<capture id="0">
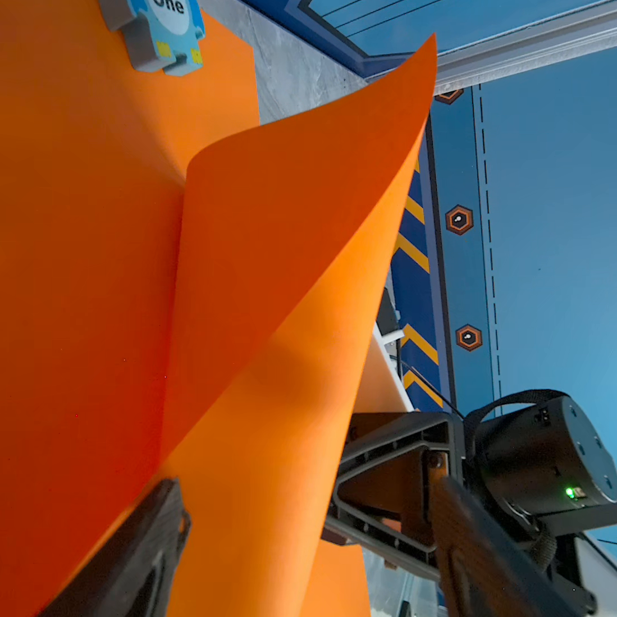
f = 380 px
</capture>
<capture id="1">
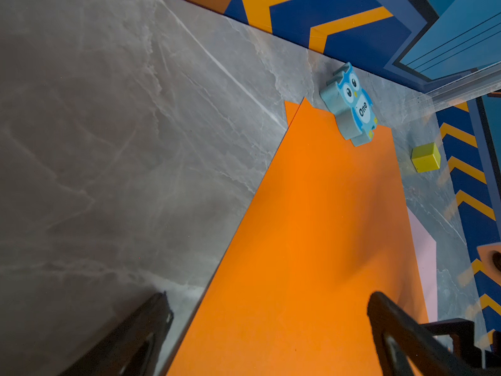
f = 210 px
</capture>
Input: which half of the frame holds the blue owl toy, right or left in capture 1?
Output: right
